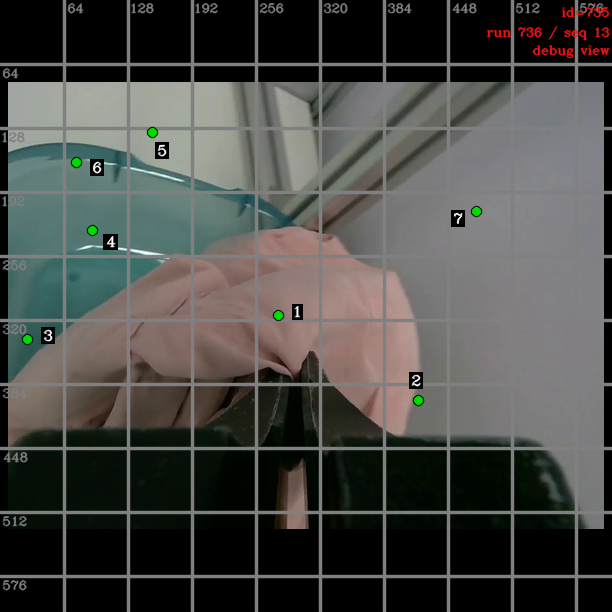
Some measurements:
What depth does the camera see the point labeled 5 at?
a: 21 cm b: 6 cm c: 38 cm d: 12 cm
c: 38 cm
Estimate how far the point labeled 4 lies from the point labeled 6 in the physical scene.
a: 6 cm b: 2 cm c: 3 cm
a: 6 cm
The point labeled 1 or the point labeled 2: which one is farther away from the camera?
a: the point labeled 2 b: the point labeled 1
a: the point labeled 2
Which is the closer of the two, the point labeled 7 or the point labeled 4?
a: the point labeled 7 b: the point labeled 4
b: the point labeled 4
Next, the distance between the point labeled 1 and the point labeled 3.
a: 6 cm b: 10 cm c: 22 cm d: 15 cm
c: 22 cm
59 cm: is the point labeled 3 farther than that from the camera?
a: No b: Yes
a: No
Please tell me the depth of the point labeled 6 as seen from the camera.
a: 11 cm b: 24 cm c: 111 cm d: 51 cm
b: 24 cm
